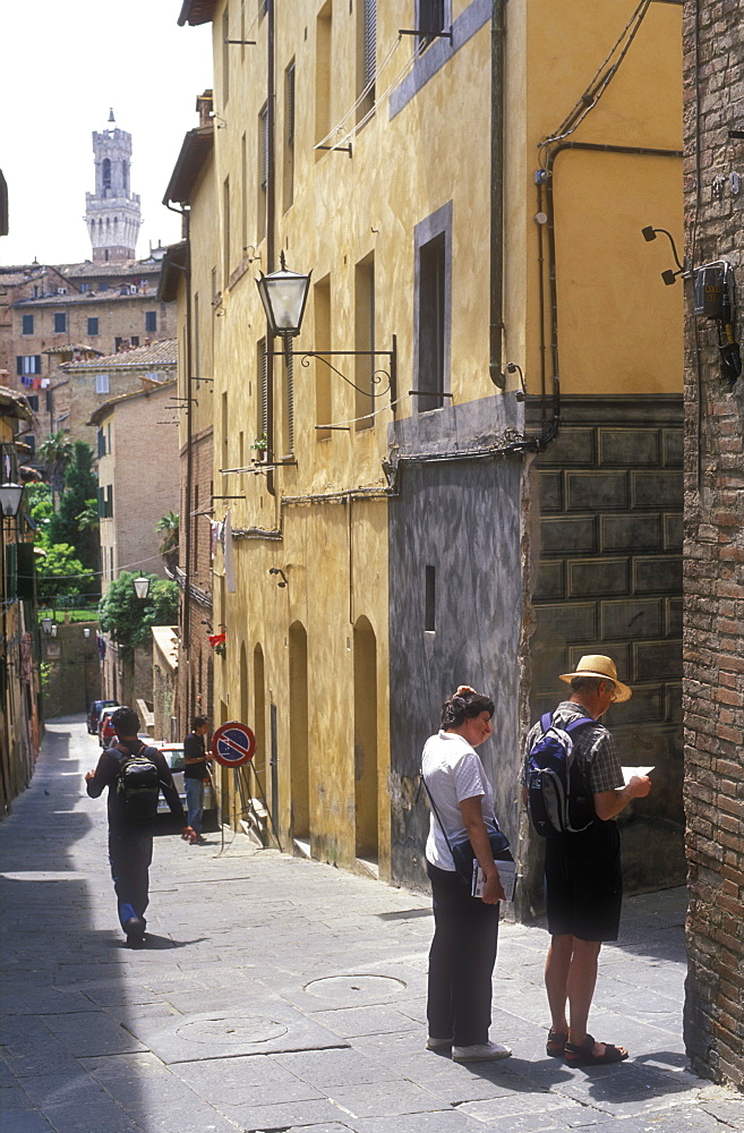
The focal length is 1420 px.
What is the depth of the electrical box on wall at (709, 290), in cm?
572.3
